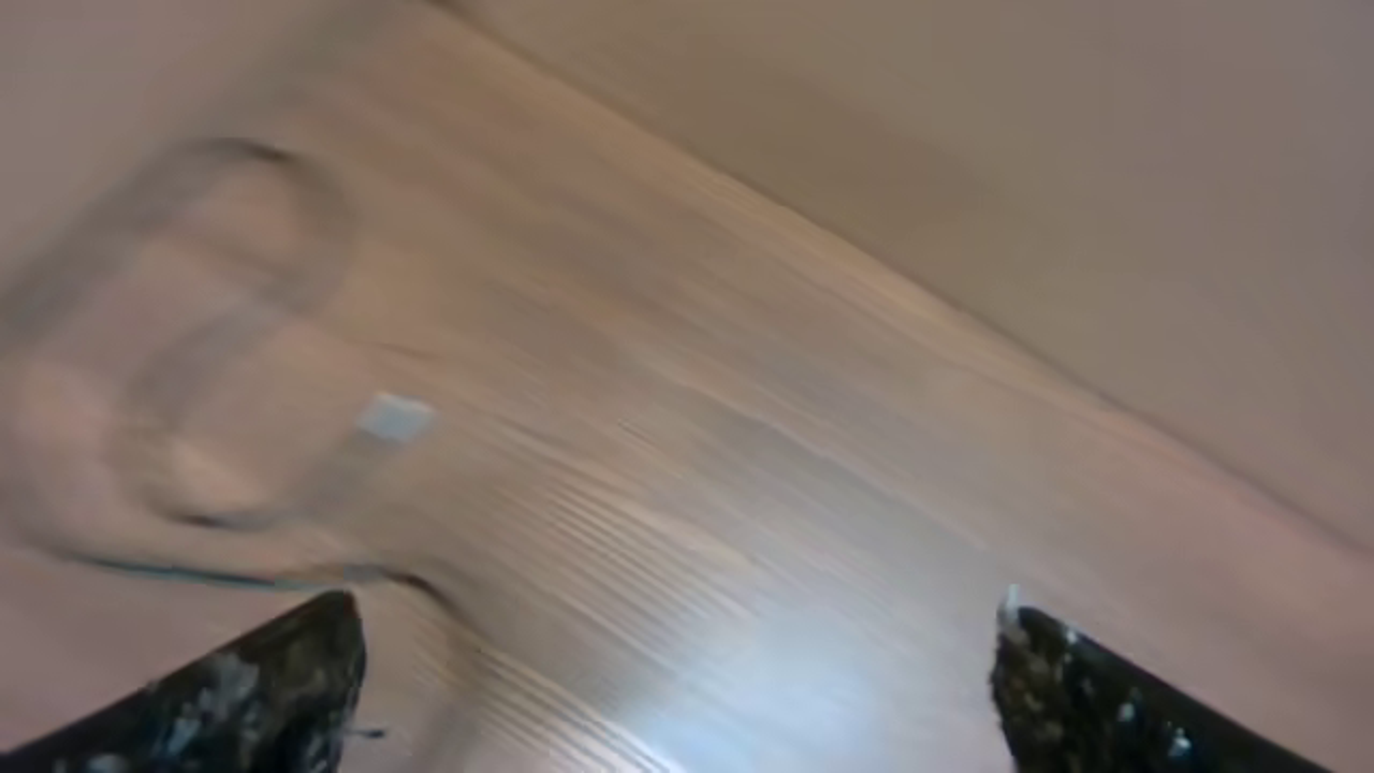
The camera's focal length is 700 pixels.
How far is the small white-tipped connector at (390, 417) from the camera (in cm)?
44.8
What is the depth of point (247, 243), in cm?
47.6
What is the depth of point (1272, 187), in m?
0.35
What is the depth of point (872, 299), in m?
0.53
